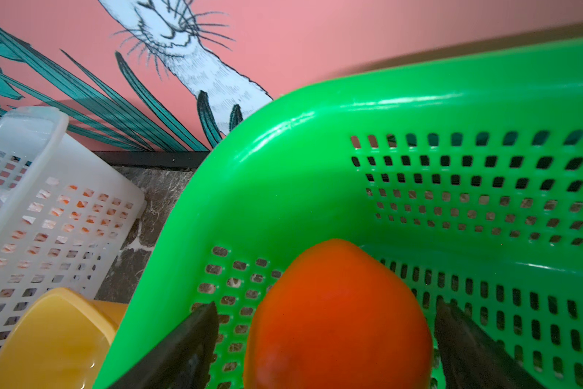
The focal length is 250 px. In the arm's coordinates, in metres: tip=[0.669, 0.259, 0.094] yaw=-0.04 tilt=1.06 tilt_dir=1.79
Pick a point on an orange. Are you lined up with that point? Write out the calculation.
Orange: at (340, 332)
Spot straight below the gripper: (325, 315)
Gap right in the image ≈ 0.011 m
Gap up in the image ≈ -0.006 m
Image right, in the arm's axes = (cos(yaw), sin(yaw)) = (cos(-0.04), sin(-0.04)) = (0.999, -0.040)
Image up, in the arm's axes = (-sin(yaw), cos(yaw)) = (0.040, 0.999)
Move = gap right × image right + gap up × image up = 0.011 × (0.999, -0.040) + (-0.006) × (0.040, 0.999) = (0.011, -0.006) m
Target = tip + move = (0.669, 0.259) + (0.011, -0.006) = (0.680, 0.253) m
Length of the move = √(0.011² + (-0.006)²) = 0.013 m
Lined up (within 0.02 m)? 0.013 < 0.02, so yes
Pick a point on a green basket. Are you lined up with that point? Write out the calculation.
Green basket: at (494, 169)
Spot straight below the gripper: (325, 315)
Gap right in the image ≈ 0.068 m
Gap up in the image ≈ 0.042 m
Image right, in the arm's axes = (cos(yaw), sin(yaw)) = (cos(-0.04), sin(-0.04)) = (0.999, -0.040)
Image up, in the arm's axes = (-sin(yaw), cos(yaw)) = (0.040, 0.999)
Move = gap right × image right + gap up × image up = 0.068 × (0.999, -0.040) + 0.042 × (0.040, 0.999) = (0.070, 0.039) m
Target = tip + move = (0.669, 0.259) + (0.070, 0.039) = (0.739, 0.298) m
Length of the move = √(0.070² + 0.039²) = 0.080 m
Lined up (within 0.02 m)? 0.080 ≥ 0.02, so no
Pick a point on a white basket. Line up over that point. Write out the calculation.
White basket: at (52, 239)
Spot straight below the gripper: (325, 315)
Gap right in the image ≈ -0.255 m
Gap up in the image ≈ 0.057 m
Image right, in the arm's axes = (cos(yaw), sin(yaw)) = (cos(-0.04), sin(-0.04)) = (0.999, -0.040)
Image up, in the arm's axes = (-sin(yaw), cos(yaw)) = (0.040, 0.999)
Move = gap right × image right + gap up × image up = -0.255 × (0.999, -0.040) + 0.057 × (0.040, 0.999) = (-0.252, 0.067) m
Target = tip + move = (0.669, 0.259) + (-0.252, 0.067) = (0.417, 0.326) m
Length of the move = √((-0.252)² + 0.067²) = 0.261 m
Already lined up (within 0.02 m)? 0.261 ≥ 0.02, so no
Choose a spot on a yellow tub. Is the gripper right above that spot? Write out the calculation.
Yellow tub: at (52, 354)
Spot straight below the gripper: (325, 315)
Gap right in the image ≈ -0.261 m
Gap up in the image ≈ -0.022 m
Image right, in the arm's axes = (cos(yaw), sin(yaw)) = (cos(-0.04), sin(-0.04)) = (0.999, -0.040)
Image up, in the arm's axes = (-sin(yaw), cos(yaw)) = (0.040, 0.999)
Move = gap right × image right + gap up × image up = -0.261 × (0.999, -0.040) + (-0.022) × (0.040, 0.999) = (-0.262, -0.012) m
Target = tip + move = (0.669, 0.259) + (-0.262, -0.012) = (0.407, 0.247) m
Length of the move = √((-0.262)² + (-0.012)²) = 0.262 m
Lined up (within 0.02 m)? 0.262 ≥ 0.02, so no
